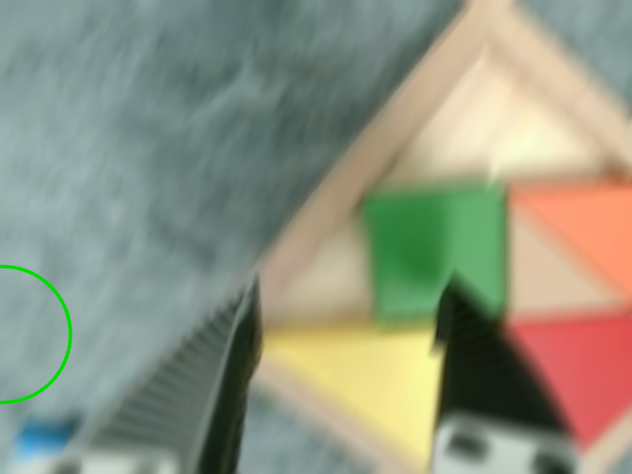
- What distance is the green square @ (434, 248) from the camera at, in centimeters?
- 12.1cm
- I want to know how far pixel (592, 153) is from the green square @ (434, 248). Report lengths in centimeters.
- 4.5cm
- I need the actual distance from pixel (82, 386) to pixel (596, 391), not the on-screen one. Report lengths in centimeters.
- 14.2cm
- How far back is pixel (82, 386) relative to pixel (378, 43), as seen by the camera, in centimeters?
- 3.1cm
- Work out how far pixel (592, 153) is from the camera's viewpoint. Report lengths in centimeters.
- 12.1cm
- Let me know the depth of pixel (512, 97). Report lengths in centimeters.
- 11.4cm
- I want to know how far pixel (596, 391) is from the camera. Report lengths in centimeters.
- 13.7cm
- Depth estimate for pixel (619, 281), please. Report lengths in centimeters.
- 12.6cm
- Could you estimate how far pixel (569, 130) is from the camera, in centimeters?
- 11.8cm
